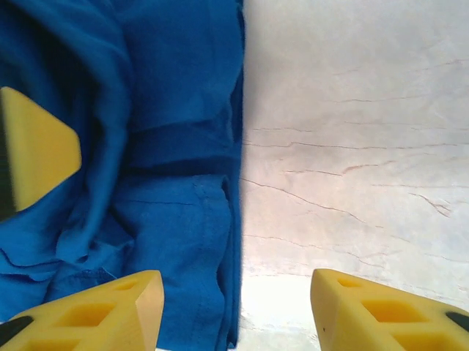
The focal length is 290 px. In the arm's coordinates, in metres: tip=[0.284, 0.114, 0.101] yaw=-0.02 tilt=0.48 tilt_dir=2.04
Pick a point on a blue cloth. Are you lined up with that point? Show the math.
Blue cloth: at (142, 74)
Going straight down, the gripper lands at: (269, 227)
Error right in the image ≈ -0.076 m
Error up in the image ≈ 0.097 m
Image right, in the arm's axes = (cos(yaw), sin(yaw)) = (cos(-0.02), sin(-0.02)) = (1.000, -0.020)
Image up, in the arm's axes = (-sin(yaw), cos(yaw)) = (0.020, 1.000)
Move = error right × image right + error up × image up = -0.076 × (1.000, -0.020) + 0.097 × (0.020, 1.000) = (-0.074, 0.099) m
Goal = tip + move = (0.284, 0.114) + (-0.074, 0.099) = (0.210, 0.213) m
Length of the move = √((-0.074)² + 0.099²) = 0.124 m
Lined up (within 0.02 m)? 0.124 ≥ 0.02, so no
